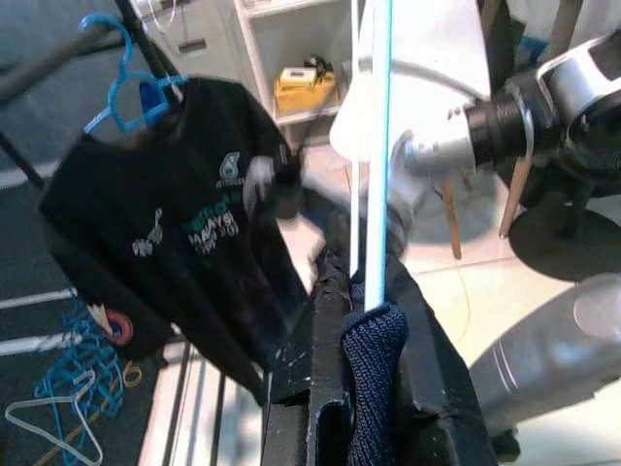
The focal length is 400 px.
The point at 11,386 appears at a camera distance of 1.058 metres.
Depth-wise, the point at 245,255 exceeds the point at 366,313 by 0.665 metres.
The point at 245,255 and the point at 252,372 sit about 0.295 metres from each other.
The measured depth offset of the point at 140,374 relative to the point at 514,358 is 0.561 metres.
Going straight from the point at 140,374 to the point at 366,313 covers 1.133 metres.
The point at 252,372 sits 0.862 metres from the camera.
